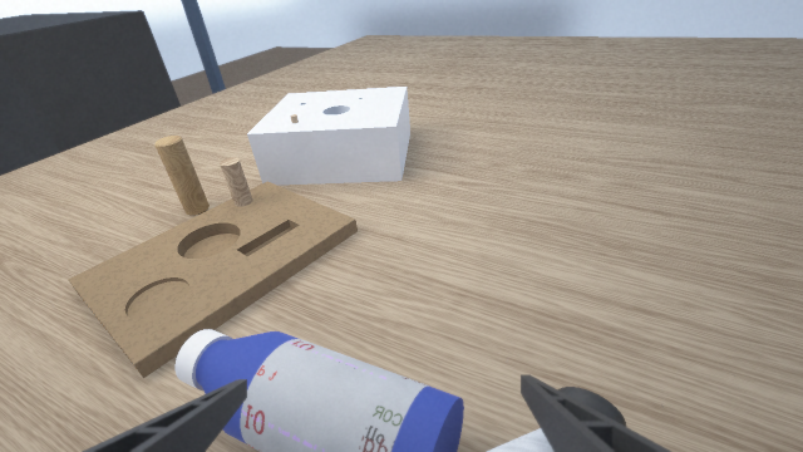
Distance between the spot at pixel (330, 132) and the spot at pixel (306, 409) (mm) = 297
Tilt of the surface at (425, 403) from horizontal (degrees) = 18
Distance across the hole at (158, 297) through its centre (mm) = 43
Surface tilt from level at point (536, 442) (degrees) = 43
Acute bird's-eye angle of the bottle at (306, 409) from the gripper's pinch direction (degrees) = 26
